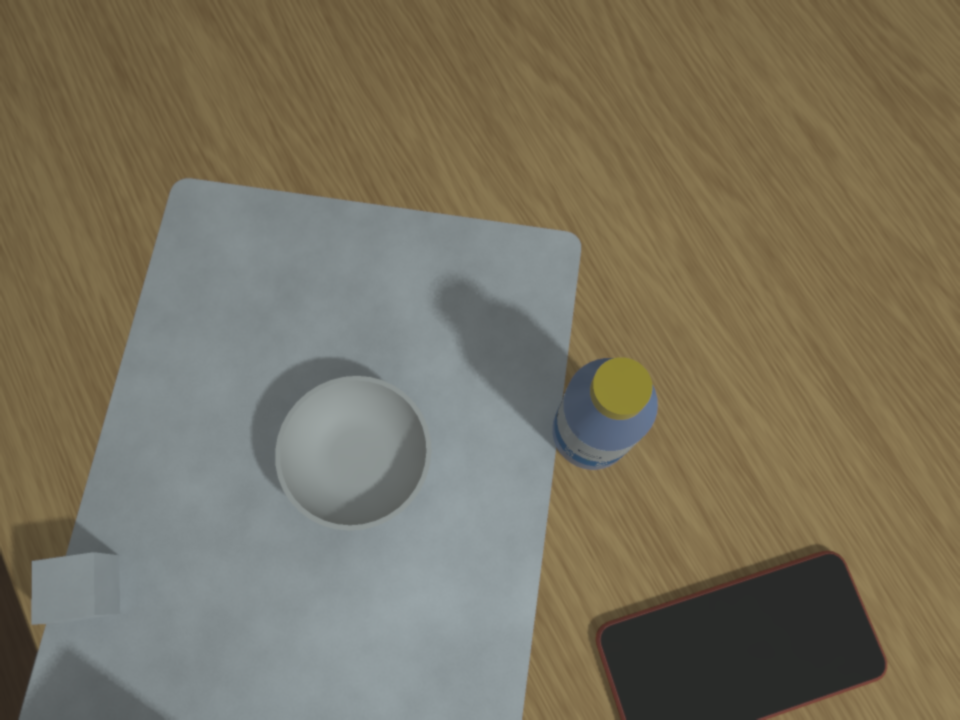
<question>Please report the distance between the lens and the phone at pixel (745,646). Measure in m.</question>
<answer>That's 0.479 m.</answer>
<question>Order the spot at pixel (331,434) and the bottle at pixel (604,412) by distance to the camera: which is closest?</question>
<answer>The bottle at pixel (604,412) is closer to the camera.</answer>
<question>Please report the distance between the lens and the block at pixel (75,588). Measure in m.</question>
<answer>Maybe 0.460 m.</answer>
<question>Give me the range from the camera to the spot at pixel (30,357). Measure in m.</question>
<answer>0.534 m.</answer>
